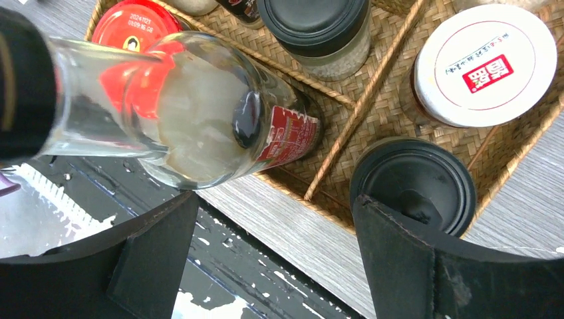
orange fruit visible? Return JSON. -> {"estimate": false}
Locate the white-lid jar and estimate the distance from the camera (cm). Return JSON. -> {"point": [489, 63], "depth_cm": 14}
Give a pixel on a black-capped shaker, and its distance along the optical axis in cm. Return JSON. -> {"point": [316, 26], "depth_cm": 15}
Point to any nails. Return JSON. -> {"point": null}
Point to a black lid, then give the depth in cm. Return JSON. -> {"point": [412, 186], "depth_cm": 14}
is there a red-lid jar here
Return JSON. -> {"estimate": true}
